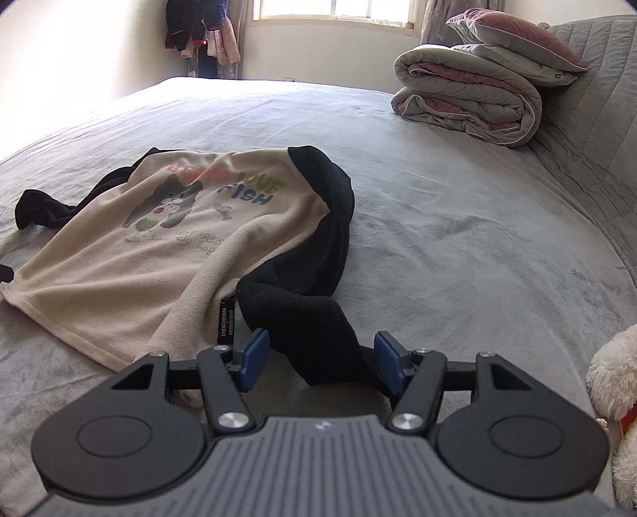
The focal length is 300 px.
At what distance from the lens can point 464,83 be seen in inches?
27.94

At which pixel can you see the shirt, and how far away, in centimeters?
[139, 271], 26.1 centimeters

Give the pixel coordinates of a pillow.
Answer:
[517,35]

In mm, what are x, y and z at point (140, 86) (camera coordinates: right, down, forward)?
(-1457, -1437, 1749)

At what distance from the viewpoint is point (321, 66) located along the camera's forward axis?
2.057m

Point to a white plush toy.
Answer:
(613, 382)

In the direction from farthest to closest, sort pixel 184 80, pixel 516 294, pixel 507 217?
pixel 184 80
pixel 507 217
pixel 516 294

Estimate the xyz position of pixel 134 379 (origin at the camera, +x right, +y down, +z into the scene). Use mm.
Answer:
(-56, 35, 71)

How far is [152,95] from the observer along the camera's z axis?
1.084 metres

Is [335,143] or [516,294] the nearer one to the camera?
[516,294]

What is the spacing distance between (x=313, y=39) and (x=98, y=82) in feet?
5.630

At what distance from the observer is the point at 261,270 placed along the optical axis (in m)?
0.234

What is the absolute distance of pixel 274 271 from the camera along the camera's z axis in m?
0.234

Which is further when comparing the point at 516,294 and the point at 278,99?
the point at 278,99

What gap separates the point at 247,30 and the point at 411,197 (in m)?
2.616

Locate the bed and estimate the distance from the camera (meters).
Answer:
[457, 238], 0.351 meters

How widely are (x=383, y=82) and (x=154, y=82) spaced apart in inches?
75.55

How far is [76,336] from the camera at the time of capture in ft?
0.630

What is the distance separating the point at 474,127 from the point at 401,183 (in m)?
0.554

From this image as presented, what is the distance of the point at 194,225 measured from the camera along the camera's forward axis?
0.327 m

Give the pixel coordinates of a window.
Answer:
(334,7)

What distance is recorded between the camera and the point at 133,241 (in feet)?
0.981

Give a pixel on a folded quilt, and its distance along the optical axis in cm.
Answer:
(469,99), 73.8 cm
